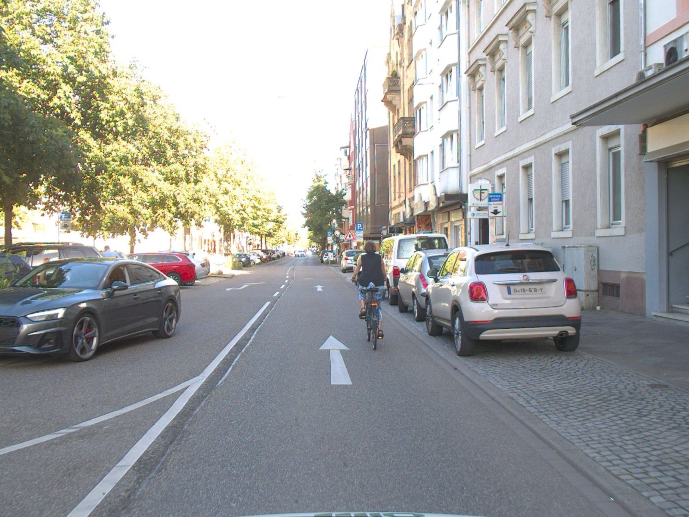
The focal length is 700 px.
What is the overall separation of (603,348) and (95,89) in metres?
18.5

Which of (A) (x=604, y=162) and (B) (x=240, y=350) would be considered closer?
(B) (x=240, y=350)

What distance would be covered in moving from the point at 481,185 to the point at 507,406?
61.2 feet

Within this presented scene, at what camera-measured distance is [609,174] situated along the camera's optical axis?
15.9 m

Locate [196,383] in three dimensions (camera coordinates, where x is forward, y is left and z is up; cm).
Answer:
(803, 171, -138)

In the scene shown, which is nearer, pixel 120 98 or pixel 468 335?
pixel 468 335

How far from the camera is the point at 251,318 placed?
15.8 metres

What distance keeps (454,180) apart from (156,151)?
19091mm

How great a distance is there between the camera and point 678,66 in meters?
9.77

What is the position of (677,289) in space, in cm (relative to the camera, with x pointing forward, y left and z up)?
(1326, -630, -57)

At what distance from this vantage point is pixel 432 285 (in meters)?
12.8

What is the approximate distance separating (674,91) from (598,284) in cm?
595

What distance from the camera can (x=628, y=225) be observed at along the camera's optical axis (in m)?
14.7

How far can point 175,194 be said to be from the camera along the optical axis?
38531 mm

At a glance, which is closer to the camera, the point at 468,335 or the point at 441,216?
the point at 468,335

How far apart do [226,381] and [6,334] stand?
3152 millimetres

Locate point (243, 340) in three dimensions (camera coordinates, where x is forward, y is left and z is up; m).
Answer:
(11.89, 1.74, -1.34)

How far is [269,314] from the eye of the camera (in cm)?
1703

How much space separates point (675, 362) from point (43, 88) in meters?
20.6

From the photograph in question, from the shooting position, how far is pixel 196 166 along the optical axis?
39.5 meters

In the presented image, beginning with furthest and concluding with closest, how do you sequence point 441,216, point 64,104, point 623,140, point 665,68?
point 441,216 → point 64,104 → point 623,140 → point 665,68

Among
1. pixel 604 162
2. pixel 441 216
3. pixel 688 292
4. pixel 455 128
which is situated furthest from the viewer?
pixel 441 216

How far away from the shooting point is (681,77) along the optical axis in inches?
392
